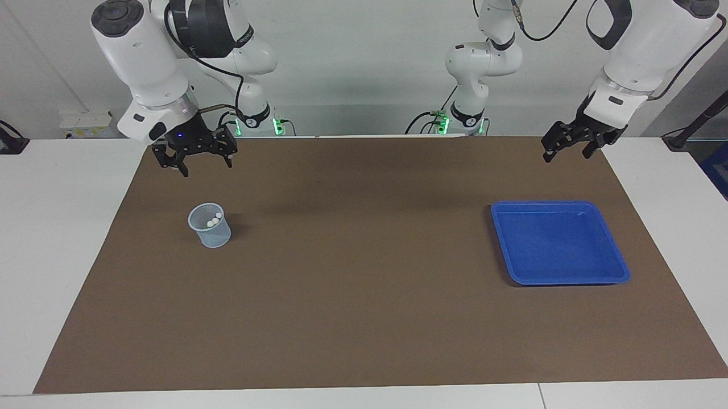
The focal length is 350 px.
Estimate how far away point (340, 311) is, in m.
0.882
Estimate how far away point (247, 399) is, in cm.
76.5
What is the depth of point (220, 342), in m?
0.837
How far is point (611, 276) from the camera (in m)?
0.945
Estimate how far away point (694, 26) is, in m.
0.464
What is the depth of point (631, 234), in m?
1.036
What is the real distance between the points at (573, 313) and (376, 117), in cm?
140.9
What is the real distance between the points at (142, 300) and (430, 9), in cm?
151.2
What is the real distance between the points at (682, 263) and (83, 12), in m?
2.323
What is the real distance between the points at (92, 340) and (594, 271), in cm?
129.3
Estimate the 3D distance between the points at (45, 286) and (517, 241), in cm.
127.7
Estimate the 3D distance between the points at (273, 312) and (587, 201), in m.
0.991
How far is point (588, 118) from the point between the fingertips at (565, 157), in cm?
13.5
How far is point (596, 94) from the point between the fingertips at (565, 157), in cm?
20.6
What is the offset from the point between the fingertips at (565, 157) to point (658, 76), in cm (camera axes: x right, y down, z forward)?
1.4, -9.3, -22.0
